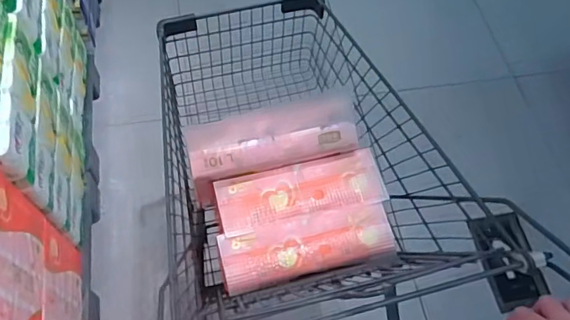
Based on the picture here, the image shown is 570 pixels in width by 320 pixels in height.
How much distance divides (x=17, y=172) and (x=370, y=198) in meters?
0.68

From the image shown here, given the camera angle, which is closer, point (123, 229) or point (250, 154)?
point (250, 154)

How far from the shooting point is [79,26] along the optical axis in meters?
1.58

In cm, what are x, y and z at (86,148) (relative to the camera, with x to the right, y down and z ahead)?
(-61.4, -3.7, 152.9)

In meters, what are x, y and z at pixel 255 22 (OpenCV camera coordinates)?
(-0.069, -0.307, 1.109)

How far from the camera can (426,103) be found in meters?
1.99

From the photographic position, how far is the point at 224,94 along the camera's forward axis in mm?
1236

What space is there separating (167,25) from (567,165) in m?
1.43

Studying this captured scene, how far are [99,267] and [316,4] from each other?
3.324 feet

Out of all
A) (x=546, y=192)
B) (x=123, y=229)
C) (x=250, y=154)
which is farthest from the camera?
(x=546, y=192)

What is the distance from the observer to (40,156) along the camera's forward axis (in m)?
1.09

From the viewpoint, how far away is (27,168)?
99.9 cm

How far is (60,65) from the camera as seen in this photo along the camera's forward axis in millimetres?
1355

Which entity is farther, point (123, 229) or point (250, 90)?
point (123, 229)

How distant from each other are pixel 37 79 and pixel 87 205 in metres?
0.45

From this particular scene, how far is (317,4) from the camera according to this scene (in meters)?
1.09

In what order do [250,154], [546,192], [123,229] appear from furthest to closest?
[546,192]
[123,229]
[250,154]

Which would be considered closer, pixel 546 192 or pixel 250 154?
pixel 250 154

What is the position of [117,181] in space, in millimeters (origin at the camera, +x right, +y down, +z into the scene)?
(-540, 65, 1597)

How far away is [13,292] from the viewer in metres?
0.91

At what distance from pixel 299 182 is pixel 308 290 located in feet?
0.59

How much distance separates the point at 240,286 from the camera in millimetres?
799

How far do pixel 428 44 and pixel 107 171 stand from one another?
5.922ft
